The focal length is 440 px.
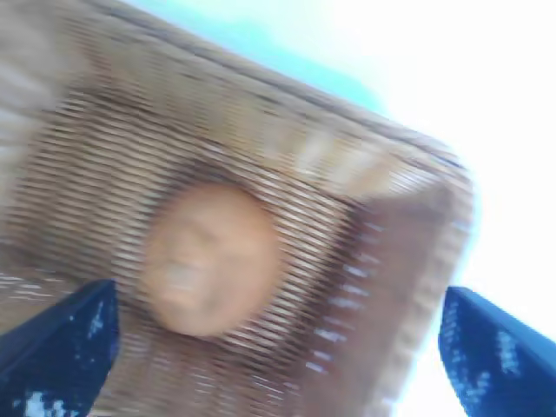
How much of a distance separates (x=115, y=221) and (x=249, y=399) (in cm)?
13.0

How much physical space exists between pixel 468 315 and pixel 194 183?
196 millimetres

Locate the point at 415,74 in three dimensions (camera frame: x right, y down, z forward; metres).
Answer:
(0.085, -0.078, 0.282)

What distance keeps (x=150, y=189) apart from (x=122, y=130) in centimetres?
4.0

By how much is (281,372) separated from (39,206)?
6.94 inches

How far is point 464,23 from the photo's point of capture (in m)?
0.283

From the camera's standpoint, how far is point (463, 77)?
0.925 ft

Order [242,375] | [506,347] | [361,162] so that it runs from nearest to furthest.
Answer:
[506,347] < [361,162] < [242,375]

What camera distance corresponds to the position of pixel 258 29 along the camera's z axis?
0.925 feet

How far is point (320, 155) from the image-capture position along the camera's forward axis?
227 millimetres

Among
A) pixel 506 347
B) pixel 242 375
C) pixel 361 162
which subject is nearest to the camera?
pixel 506 347

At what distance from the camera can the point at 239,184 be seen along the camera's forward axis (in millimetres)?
274

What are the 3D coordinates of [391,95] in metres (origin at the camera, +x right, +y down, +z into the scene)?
(0.069, -0.065, 0.281)

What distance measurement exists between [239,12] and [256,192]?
11.4 cm

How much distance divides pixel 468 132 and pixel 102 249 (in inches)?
9.34

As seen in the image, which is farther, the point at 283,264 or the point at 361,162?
the point at 283,264

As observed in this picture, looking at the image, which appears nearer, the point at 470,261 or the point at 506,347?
the point at 506,347

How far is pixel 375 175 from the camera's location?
223 millimetres

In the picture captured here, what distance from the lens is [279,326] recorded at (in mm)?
270

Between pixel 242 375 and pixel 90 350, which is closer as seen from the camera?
pixel 90 350

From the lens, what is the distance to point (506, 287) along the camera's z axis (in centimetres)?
28.0

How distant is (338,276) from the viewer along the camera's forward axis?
10.68 inches

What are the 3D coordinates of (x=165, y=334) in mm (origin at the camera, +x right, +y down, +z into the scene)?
(-69, 81, 268)
